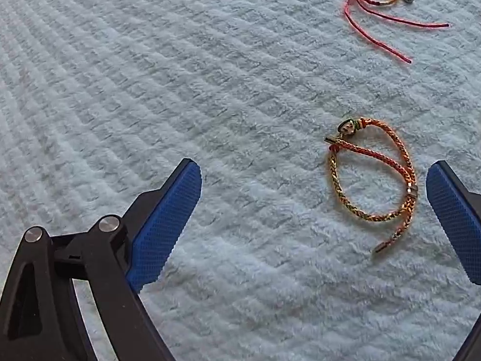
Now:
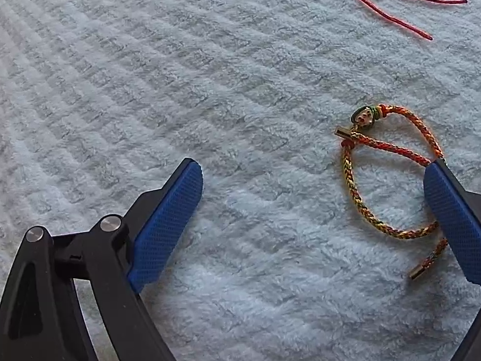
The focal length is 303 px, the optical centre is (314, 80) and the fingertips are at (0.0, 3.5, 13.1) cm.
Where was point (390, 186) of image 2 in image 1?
[365, 181]
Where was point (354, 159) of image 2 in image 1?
[338, 160]
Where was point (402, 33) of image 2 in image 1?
[386, 56]
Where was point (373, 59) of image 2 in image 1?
[359, 80]
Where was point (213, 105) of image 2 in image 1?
[231, 115]
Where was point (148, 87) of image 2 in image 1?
[178, 99]
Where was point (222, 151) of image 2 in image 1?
[238, 151]
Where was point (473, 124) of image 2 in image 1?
[438, 135]
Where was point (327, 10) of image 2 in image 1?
[324, 35]
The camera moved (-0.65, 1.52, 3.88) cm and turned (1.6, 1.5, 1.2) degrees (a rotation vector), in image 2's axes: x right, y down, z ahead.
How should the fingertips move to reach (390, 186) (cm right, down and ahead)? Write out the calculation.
Match in image 1: (365, 181)
Lens distortion: too large to triangulate
Depth by eye ≈ 11.5 cm
Right of the camera ≈ 3.1 cm
Down from the camera ≈ 4.3 cm
Offset = (right, down, depth) - fingertips = (3.1, 4.3, 11.5) - (0.0, 3.5, 13.1) = (3.1, 0.8, -1.6) cm
Between the fingers? maybe
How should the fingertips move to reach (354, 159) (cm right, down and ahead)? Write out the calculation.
Match in image 1: (338, 160)
Lens distortion: small
Without the rotation = (338, 160) rotated by (-1.6, -1.5, -1.2) degrees = (332, 169)
Disparity in x = 332 - 354 = -22 px
Pixels from centre = 332 - 314 = 18 px
Depth = (focal length · move right - pixels from centre · move ahead) / disparity = (303 · (-0.65) - 18 · 3.88) / (-22) = (-196.95 - 69.84) / (-22) = -266.79 / (-22) = 12.1 cm
Right of the camera = (x - centre x) · depth / focal length = (354 - 314) · 12.1 / 303 = 1.6 cm
Down from the camera = (y - centre y) · depth / focal length = (159 - 80) · 12.1 / 303 = 3.2 cm
Offset = (right, down, depth) - fingertips = (1.6, 3.2, 12.1) - (0.0, 3.5, 13.1) = (1.6, -0.3, -1.0) cm
Between the fingers? yes
